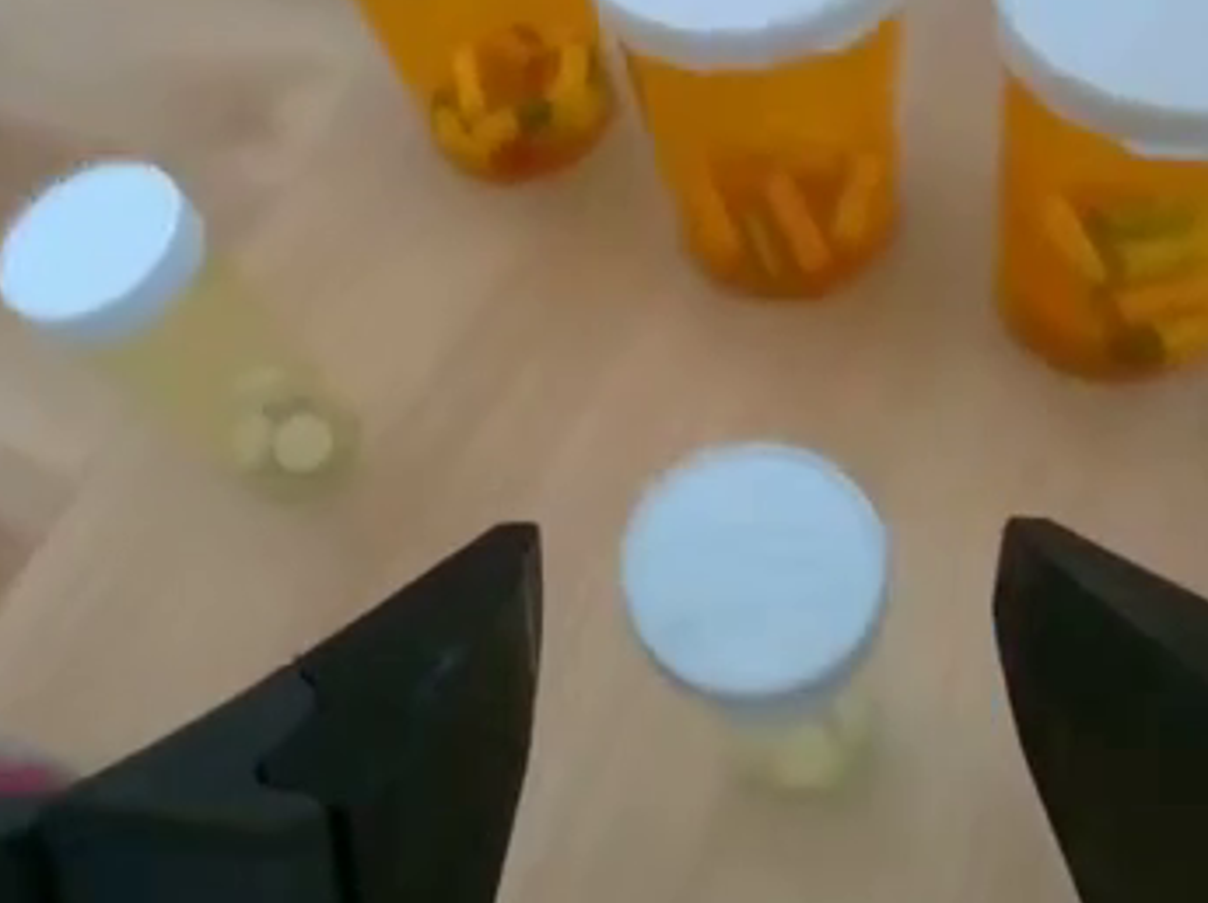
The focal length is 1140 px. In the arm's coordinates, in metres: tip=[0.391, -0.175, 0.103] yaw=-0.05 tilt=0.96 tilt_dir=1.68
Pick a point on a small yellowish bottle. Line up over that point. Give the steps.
Small yellowish bottle: at (761, 533)
Where the gripper would land: (788, 577)
Gap right in the picture: about -0.002 m
Gap up in the picture: about 0.005 m
Picture right, in the arm's axes = (cos(yaw), sin(yaw)) = (cos(-0.05), sin(-0.05)) = (0.999, -0.050)
Picture up, in the arm's axes = (-sin(yaw), cos(yaw)) = (0.050, 0.999)
Move = gap right * picture right + gap up * picture up = -0.002 * (0.999, -0.050) + 0.005 * (0.050, 0.999) = (-0.002, 0.005) m
Goal = tip + move = (0.391, -0.175) + (-0.002, 0.005) = (0.389, -0.170) m
Length of the move = sqrt((-0.002)^2 + 0.005^2) = 0.005 m
Lined up before moving (within 0.02 m)? 0.005 < 0.02, so yes
